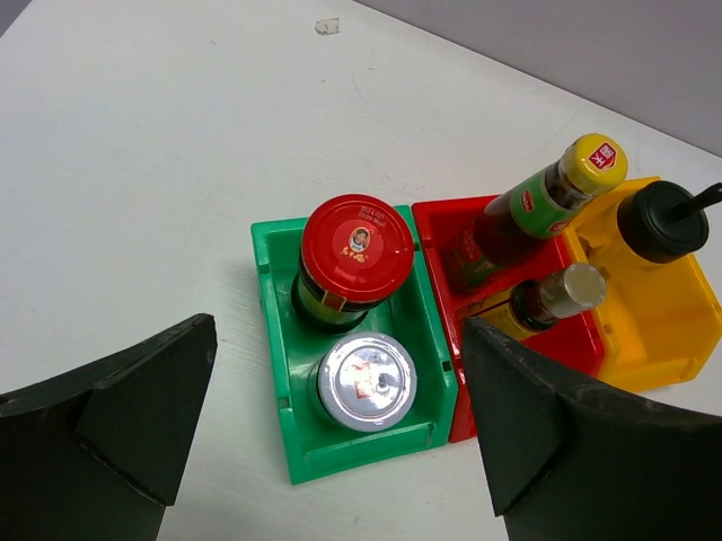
Query: Tell me if point <216, 124> is nearer to the camera than 33 in. Return a boolean.
Result: true
Query: Tell me if point <103, 148> is nearer to the camera than 30 in. Return a boolean.
Result: true
Query: Tell me if point <137, 303> is nearer to the camera than 20 in. Return a boolean.
Result: true
Query: Tell me if point <716, 152> is nearer to the camera than 40 in. Return a boolean.
Result: true
Query: Tell me if point <68, 56> is nearer to the camera than 8 in. Return a boolean.
Result: false
Query: Tell me if point <143, 259> is nearer to the camera than 40 in. Return a boolean.
Result: true
Query: How far is point <367, 336> from me, looking through this camera? In inches, please. Round it. Digits only.
Result: 11
